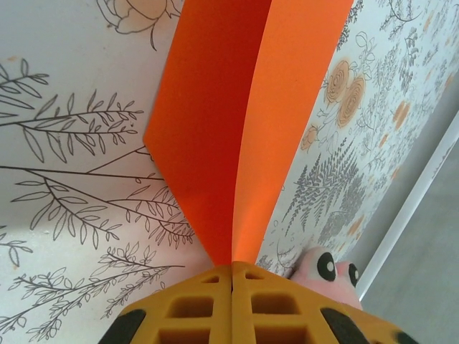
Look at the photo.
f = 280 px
### by how far is the orange paper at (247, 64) above or below the gripper axis in the wrist cam image
(in cm) Spell it out.
Seven centimetres up.

